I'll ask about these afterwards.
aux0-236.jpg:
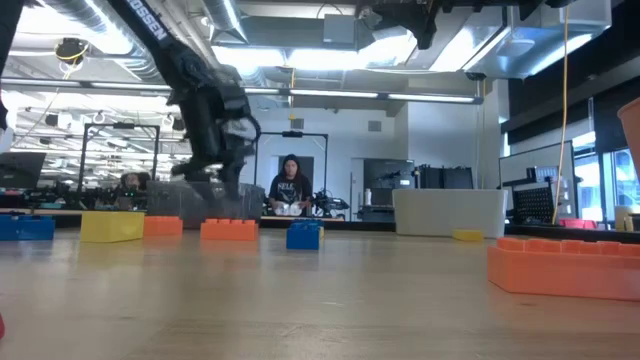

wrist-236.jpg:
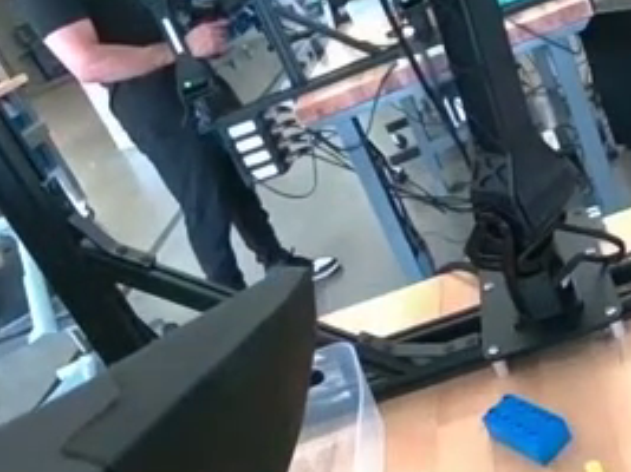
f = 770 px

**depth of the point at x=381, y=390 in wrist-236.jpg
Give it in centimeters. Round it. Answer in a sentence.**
The point at x=381, y=390 in wrist-236.jpg sits 70cm from the camera.

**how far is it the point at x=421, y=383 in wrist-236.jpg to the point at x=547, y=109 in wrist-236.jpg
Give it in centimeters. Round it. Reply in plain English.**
Straight-line distance, the point at x=421, y=383 in wrist-236.jpg to the point at x=547, y=109 in wrist-236.jpg: 176cm.

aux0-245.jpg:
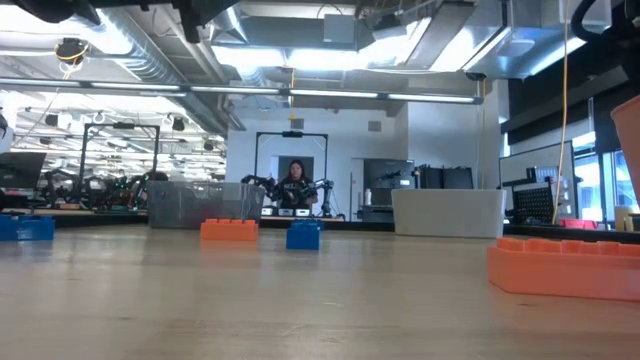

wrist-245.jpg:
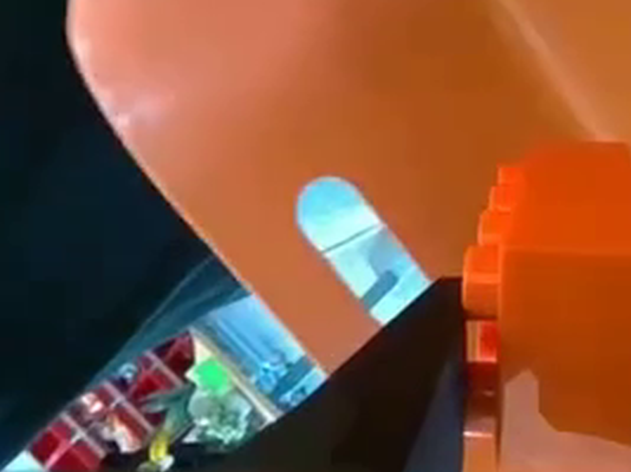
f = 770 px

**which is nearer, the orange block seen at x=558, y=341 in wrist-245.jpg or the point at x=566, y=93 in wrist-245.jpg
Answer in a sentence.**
Between the point at x=566, y=93 in wrist-245.jpg and the orange block seen at x=558, y=341 in wrist-245.jpg, the nearer to the camera turns out to be the orange block seen at x=558, y=341 in wrist-245.jpg.

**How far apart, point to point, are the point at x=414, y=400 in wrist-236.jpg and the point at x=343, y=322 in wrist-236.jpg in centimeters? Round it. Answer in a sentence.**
As the crow flies, the point at x=414, y=400 in wrist-236.jpg to the point at x=343, y=322 in wrist-236.jpg is 17cm.

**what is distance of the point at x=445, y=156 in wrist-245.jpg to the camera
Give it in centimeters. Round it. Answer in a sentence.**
The picture puts the point at x=445, y=156 in wrist-245.jpg at a depth of 21cm.

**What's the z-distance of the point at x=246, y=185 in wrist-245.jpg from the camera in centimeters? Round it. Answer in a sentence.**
The point at x=246, y=185 in wrist-245.jpg has a depth from the camera of 21cm.

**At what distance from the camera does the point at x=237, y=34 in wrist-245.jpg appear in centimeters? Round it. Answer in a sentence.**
The point at x=237, y=34 in wrist-245.jpg appears at a camera distance of 20cm.

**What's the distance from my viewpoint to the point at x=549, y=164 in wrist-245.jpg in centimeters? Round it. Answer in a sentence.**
The picture puts the point at x=549, y=164 in wrist-245.jpg at a depth of 12cm.

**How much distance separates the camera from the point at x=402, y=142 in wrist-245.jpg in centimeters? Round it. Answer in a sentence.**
From where the picture was taken, the point at x=402, y=142 in wrist-245.jpg is about 21cm away.

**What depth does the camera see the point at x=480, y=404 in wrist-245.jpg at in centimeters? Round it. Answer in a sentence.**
The point at x=480, y=404 in wrist-245.jpg has a depth from the camera of 9cm.

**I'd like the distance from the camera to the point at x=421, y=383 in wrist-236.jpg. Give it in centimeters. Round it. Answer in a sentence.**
The point at x=421, y=383 in wrist-236.jpg sits 69cm from the camera.

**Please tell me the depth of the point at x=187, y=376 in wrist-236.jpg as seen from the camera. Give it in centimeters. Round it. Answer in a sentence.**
In camera coordinates, the point at x=187, y=376 in wrist-236.jpg has a depth of 8cm.

